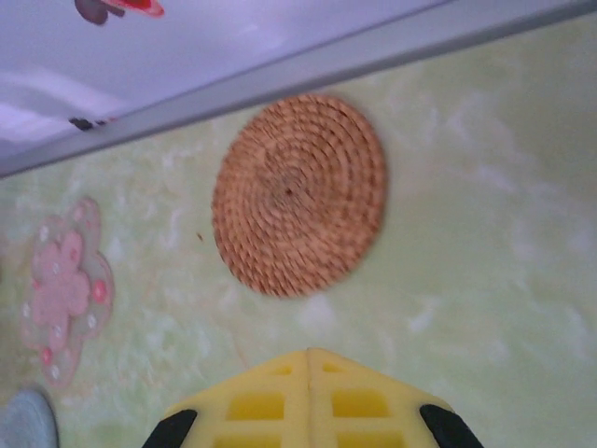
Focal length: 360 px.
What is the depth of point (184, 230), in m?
0.24
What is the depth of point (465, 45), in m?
0.16
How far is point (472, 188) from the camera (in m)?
0.15
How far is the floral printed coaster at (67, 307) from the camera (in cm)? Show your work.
Physical size ≈ 16.0 cm
Edge pixels: (51, 385), (87, 198)
Size in the image = √((87 - 51)² + (385 - 198)²) = 190 px
Depth = focal length · physical size / size in the image = 360 · 16.0 / 190 = 30.3 cm
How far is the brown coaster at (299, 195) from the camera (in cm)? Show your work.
Physical size ≈ 10.6 cm
Edge pixels: (284, 294), (314, 94)
Size in the image = √((314 - 284)² + (294 - 94)²) = 202 px
Depth = focal length · physical size / size in the image = 360 · 10.6 / 202 = 18.9 cm
